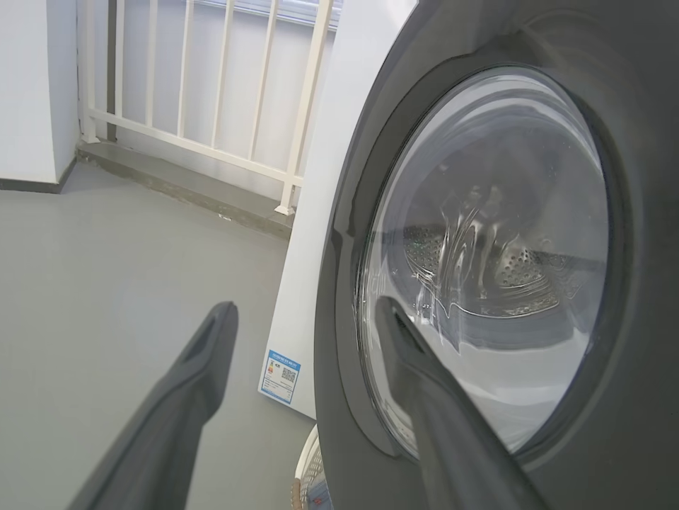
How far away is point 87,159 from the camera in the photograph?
1.355 meters

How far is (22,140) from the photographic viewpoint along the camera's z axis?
995mm

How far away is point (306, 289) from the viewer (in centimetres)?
53.9

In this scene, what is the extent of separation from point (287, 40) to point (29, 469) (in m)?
1.181

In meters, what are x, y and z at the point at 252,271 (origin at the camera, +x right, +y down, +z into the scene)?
(-0.257, 0.051, 1.021)

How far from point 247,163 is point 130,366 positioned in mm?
794

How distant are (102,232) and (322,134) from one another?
0.876m

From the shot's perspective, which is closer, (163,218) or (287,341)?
(287,341)

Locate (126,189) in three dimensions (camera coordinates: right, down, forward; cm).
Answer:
(-81.7, -25.1, 128.7)

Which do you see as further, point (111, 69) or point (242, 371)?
point (111, 69)

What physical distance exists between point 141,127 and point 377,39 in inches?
49.08

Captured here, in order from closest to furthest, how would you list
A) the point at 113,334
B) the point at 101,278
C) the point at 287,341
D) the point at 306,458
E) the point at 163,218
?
the point at 306,458
the point at 287,341
the point at 113,334
the point at 101,278
the point at 163,218

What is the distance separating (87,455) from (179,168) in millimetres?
1134

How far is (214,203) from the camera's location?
4.109 ft

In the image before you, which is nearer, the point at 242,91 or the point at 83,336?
the point at 83,336

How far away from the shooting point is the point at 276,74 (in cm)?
111.5

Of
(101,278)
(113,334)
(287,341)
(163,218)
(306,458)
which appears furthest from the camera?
(163,218)

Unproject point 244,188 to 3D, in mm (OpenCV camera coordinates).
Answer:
(-379, -264, 1370)

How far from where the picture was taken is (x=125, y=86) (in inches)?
50.08

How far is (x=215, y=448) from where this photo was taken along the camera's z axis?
0.560 m

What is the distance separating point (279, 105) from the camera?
115.3 centimetres

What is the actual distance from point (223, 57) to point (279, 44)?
0.199m

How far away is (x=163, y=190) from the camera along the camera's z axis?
129.3cm
